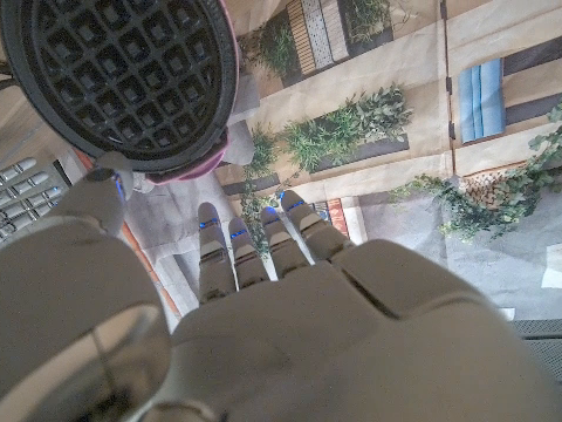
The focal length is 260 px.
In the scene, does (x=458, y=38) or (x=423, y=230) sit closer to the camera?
(x=458, y=38)

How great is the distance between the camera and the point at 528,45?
47.8cm

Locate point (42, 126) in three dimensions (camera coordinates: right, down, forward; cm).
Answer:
(-47.7, -15.6, 47.0)

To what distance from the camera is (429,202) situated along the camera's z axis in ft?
1.99

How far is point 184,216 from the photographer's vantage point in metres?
0.81

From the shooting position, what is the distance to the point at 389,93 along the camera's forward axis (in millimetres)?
541

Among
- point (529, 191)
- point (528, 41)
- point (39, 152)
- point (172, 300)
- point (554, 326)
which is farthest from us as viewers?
point (554, 326)

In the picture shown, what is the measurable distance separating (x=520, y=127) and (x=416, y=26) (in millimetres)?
247

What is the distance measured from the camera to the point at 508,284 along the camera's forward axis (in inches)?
25.44

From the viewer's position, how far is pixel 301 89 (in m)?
0.56

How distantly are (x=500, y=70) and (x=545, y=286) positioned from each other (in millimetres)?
433

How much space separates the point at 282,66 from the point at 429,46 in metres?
0.26

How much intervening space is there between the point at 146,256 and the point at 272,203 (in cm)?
55.2

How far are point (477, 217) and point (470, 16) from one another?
33.9 cm

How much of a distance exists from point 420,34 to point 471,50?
3.30 inches

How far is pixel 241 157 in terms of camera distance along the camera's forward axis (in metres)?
0.66

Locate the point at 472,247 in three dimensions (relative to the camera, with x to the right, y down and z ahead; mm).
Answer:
(408, 75, 626)

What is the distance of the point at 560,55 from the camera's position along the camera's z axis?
47.9 centimetres

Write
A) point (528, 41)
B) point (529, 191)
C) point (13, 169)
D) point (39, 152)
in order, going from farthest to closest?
point (39, 152) > point (529, 191) > point (528, 41) > point (13, 169)

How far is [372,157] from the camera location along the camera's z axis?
598mm

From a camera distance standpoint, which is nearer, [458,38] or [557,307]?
[458,38]

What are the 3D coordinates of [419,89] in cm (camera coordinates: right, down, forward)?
(25.0, -20.5, 52.7)

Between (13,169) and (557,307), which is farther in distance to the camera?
(557,307)
